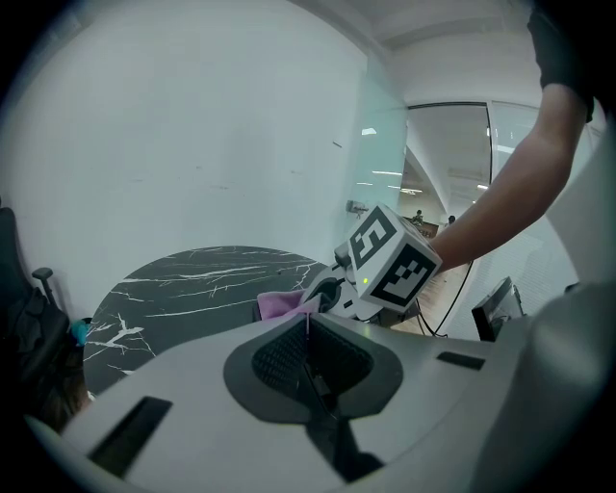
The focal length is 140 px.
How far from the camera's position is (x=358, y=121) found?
34.13 inches

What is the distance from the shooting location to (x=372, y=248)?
0.401 ft

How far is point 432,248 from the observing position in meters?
0.12

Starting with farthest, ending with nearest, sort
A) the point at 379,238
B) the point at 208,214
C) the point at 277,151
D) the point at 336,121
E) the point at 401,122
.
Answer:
the point at 401,122
the point at 336,121
the point at 277,151
the point at 208,214
the point at 379,238

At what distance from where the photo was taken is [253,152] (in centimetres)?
61.6

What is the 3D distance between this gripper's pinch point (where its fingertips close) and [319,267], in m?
0.54

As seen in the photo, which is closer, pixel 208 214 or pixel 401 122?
pixel 208 214

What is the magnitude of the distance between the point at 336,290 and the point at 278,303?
8.3 cm

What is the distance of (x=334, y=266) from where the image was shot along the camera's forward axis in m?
0.21

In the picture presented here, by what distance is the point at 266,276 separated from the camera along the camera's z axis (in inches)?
18.95

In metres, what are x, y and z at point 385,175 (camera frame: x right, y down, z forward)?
(0.722, -0.641, 1.172)

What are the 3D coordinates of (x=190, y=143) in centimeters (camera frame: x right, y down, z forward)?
(-50.4, -43.6, 44.7)

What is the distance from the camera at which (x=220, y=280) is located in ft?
1.31

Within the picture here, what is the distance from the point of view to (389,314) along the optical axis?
12.9 cm

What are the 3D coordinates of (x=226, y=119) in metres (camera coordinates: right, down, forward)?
(-0.369, -0.575, 0.491)

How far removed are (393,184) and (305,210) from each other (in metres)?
1.04

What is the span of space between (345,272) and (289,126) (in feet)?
2.77

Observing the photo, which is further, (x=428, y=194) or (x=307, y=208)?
(x=428, y=194)

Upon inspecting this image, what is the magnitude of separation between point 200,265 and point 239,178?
0.43 m

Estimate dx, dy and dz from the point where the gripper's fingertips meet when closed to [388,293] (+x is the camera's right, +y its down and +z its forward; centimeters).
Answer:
(6.1, -1.2, 0.1)

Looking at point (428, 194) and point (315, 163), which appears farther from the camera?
point (428, 194)

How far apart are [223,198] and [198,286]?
431mm

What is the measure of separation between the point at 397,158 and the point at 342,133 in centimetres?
76.6

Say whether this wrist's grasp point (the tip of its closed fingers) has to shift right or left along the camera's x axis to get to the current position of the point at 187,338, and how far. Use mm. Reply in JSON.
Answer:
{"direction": "left", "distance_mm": 235}

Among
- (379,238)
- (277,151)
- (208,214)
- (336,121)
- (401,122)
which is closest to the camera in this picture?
(379,238)

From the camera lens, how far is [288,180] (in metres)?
0.76

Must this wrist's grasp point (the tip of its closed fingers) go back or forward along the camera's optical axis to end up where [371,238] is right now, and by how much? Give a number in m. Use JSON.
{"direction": "forward", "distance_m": 0.020}
